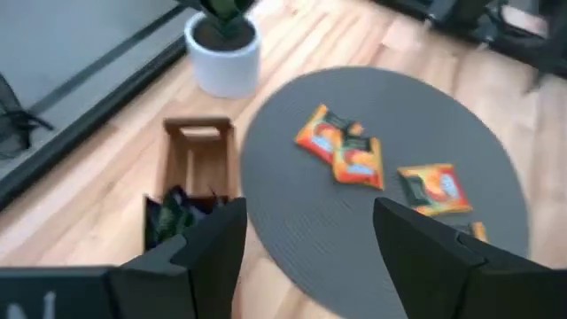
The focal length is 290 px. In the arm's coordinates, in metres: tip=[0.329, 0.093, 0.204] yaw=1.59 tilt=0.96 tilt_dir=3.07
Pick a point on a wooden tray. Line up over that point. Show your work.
Wooden tray: at (198, 165)
Spot straight below the gripper: (272, 303)
Gap right in the image ≈ -0.092 m
Gap up in the image ≈ 0.144 m
Image right, in the arm's axes = (cos(yaw), sin(yaw)) = (cos(1.59), sin(1.59)) = (-0.019, 1.000)
Image up, in the arm's axes = (-sin(yaw), cos(yaw)) = (-1.000, -0.019)
Move = gap right * image right + gap up * image up = -0.092 * (-0.019, 1.000) + 0.144 * (-1.000, -0.019) = (-0.142, -0.095) m
Goal = tip + move = (0.329, 0.093) + (-0.142, -0.095) = (0.187, -0.002) m
Distance to move = sqrt((-0.142)^2 + (-0.095)^2) = 0.171 m
Lined up to begin with (within 0.02 m)? 0.171 >= 0.02, so no
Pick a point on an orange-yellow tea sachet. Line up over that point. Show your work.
Orange-yellow tea sachet: at (320, 136)
Spot straight below the gripper: (272, 303)
Gap right in the image ≈ 0.058 m
Gap up in the image ≈ 0.200 m
Image right, in the arm's axes = (cos(yaw), sin(yaw)) = (cos(1.59), sin(1.59)) = (-0.019, 1.000)
Image up, in the arm's axes = (-sin(yaw), cos(yaw)) = (-1.000, -0.019)
Move = gap right * image right + gap up * image up = 0.058 * (-0.019, 1.000) + 0.200 * (-1.000, -0.019) = (-0.201, 0.054) m
Goal = tip + move = (0.329, 0.093) + (-0.201, 0.054) = (0.128, 0.147) m
Distance to move = sqrt((-0.201)^2 + 0.054^2) = 0.208 m
Lined up to begin with (within 0.02 m)? 0.208 >= 0.02, so no
